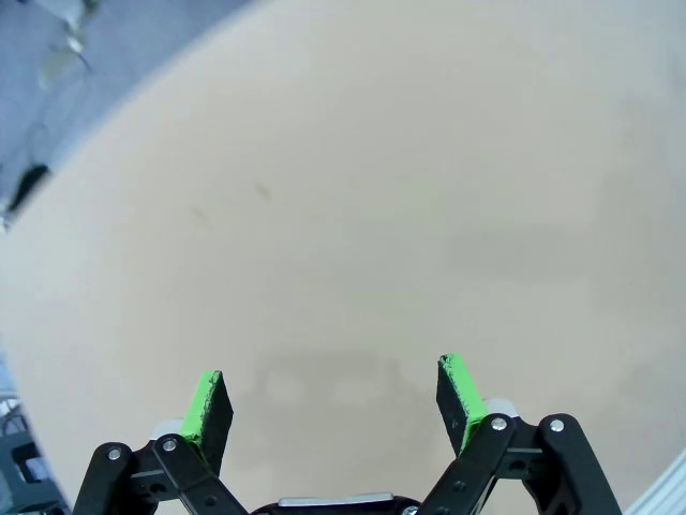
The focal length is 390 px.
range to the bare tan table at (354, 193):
30 centimetres
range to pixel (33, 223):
35 centimetres
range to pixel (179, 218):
32 centimetres
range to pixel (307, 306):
29 centimetres
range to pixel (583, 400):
25 centimetres
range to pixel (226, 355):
29 centimetres
